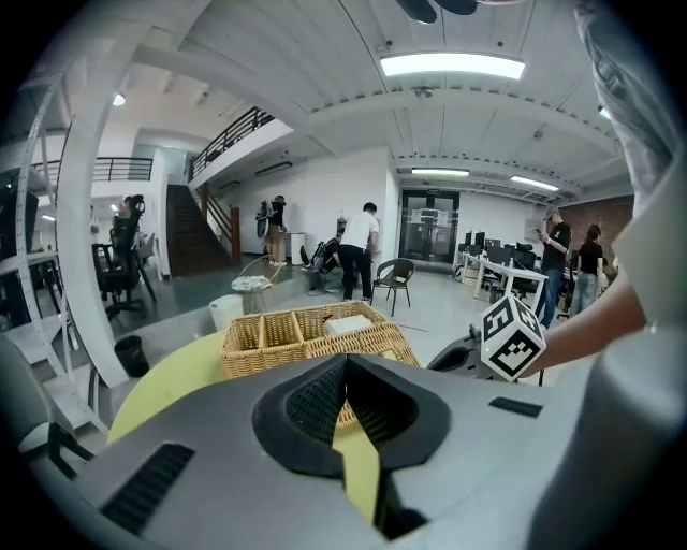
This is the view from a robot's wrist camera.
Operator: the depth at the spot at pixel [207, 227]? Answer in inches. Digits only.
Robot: 134.6
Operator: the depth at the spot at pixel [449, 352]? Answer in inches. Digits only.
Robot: 9.3
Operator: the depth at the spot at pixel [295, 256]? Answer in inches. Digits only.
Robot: 137.6
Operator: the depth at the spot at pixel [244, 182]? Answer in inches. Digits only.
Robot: 169.5
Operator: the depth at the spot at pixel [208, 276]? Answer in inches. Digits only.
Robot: 88.5
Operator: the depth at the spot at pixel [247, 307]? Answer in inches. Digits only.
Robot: 67.2
